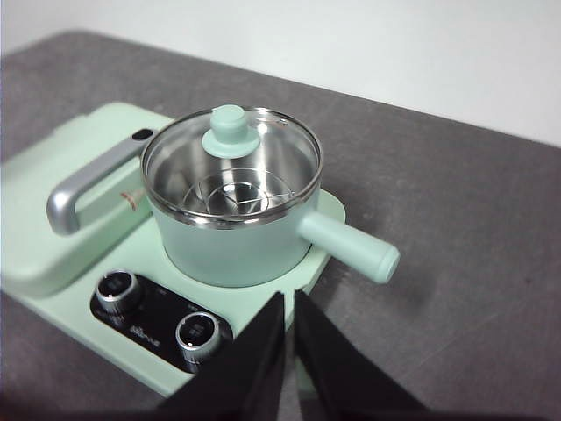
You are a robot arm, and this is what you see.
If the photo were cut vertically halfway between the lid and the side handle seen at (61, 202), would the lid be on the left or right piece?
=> Right
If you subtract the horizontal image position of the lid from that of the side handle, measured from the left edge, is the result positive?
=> No
